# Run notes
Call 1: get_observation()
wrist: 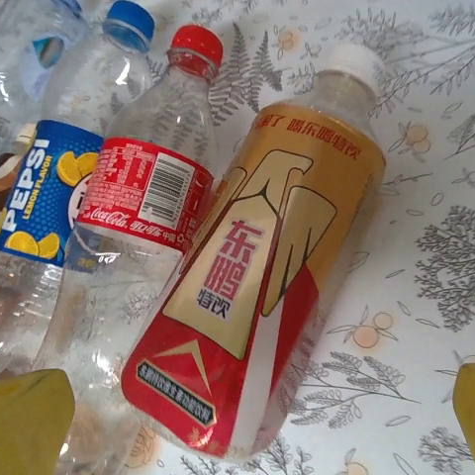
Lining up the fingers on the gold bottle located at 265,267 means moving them 2 mm right and 1 mm up.
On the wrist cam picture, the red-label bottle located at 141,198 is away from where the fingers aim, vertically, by 12 mm up.
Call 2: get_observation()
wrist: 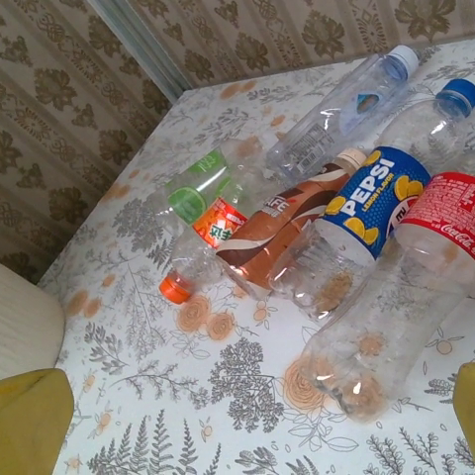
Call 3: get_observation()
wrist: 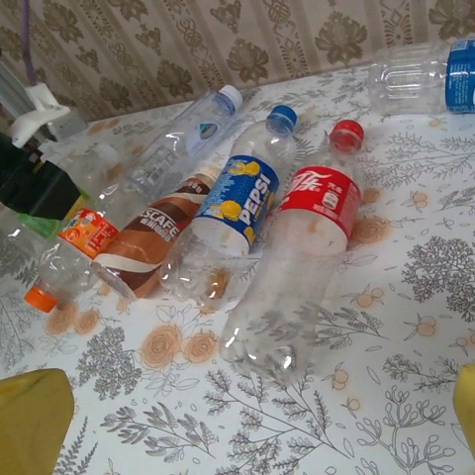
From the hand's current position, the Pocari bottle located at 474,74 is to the right.
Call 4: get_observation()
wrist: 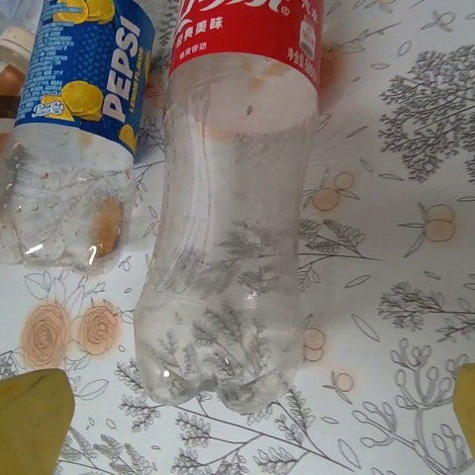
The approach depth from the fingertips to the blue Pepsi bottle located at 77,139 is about 110 mm.
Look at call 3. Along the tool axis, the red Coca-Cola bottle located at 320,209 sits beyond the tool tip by 194 mm.
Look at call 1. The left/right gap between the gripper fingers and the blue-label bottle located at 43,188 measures 116 mm left.
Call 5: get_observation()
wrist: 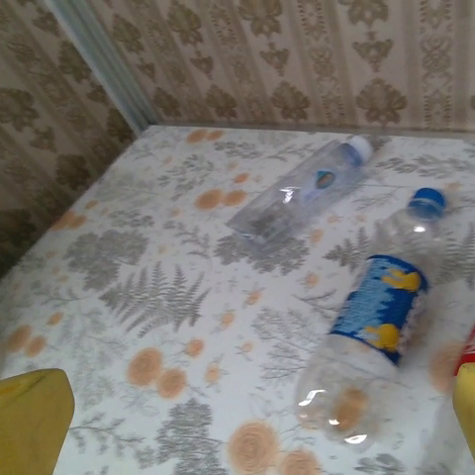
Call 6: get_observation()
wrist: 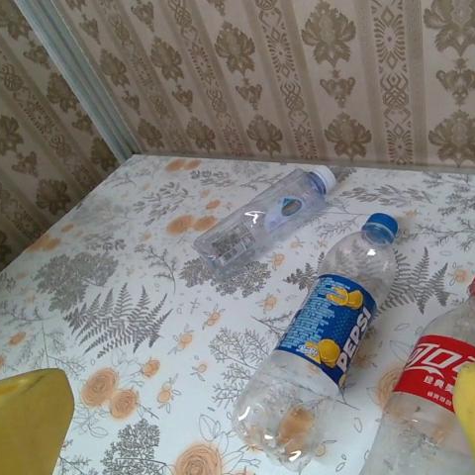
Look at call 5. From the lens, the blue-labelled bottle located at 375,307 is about 285 mm away.
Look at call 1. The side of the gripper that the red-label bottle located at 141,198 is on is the left.
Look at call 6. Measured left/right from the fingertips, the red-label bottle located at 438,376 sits 109 mm right.
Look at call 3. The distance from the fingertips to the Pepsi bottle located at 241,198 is 250 mm.
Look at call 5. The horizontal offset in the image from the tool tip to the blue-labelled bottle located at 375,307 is 87 mm right.
